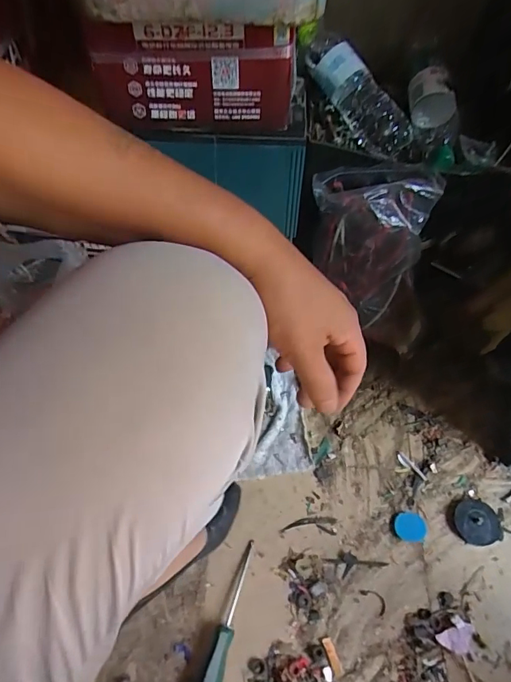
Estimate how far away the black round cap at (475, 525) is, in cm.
59.2
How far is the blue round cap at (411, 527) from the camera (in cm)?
59.2
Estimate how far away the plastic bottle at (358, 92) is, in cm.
68.1
